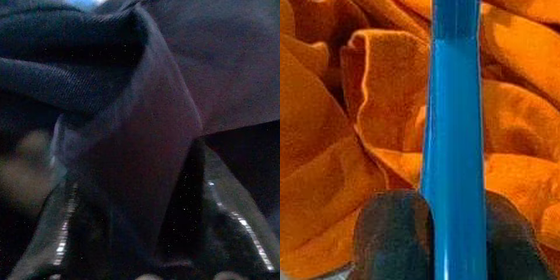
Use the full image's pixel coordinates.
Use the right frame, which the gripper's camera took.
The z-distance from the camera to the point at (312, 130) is 7 in.
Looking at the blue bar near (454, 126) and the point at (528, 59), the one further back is the point at (528, 59).
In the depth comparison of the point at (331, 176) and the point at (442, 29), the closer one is the point at (442, 29).
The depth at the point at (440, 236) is 3 in.
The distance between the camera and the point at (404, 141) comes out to 7 in.
